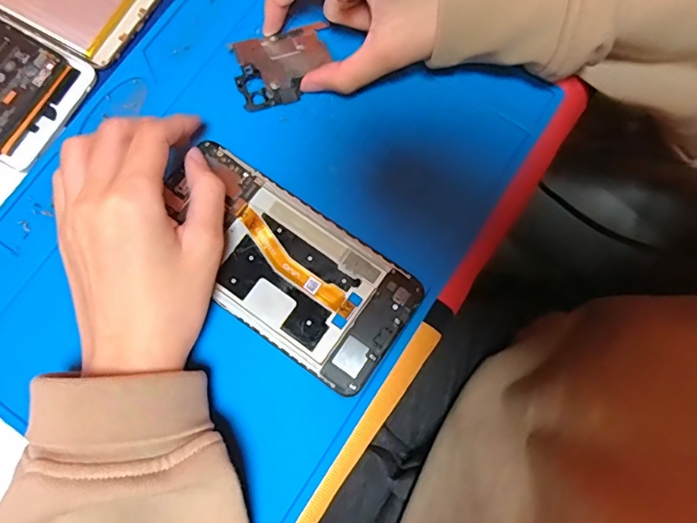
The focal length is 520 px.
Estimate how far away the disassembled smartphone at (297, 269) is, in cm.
27.6
